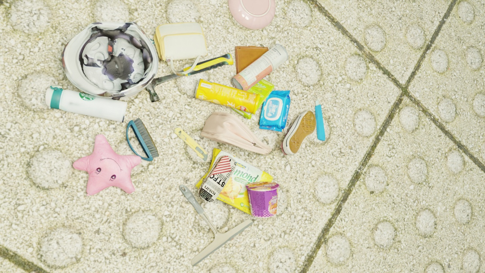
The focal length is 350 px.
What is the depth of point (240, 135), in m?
1.11
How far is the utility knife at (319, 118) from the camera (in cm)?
136.5
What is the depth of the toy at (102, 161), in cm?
105.4
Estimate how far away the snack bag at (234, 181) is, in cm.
119.7
